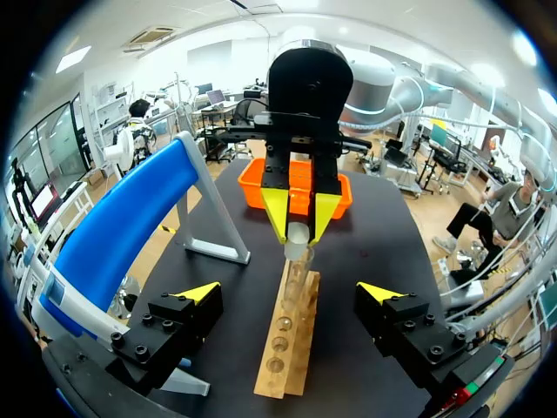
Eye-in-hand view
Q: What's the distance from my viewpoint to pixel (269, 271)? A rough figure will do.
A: Pixel (269, 271) lies at roughly 37 cm from the camera.
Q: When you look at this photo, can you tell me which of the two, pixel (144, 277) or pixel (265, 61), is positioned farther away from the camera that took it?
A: Between pixel (144, 277) and pixel (265, 61), the one lying at greater depth is pixel (265, 61).
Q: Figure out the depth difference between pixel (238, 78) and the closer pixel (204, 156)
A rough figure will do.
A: Pixel (238, 78) is farther from the camera than pixel (204, 156) by 160 cm.
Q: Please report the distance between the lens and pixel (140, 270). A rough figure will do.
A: Relative to the camera, pixel (140, 270) sits at a depth of 111 cm.
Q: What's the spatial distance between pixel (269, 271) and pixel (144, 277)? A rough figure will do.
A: Taking depth into account, pixel (269, 271) and pixel (144, 277) are 134 cm apart.
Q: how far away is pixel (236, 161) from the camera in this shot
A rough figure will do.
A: From where the picture was taken, pixel (236, 161) is about 72 cm away.
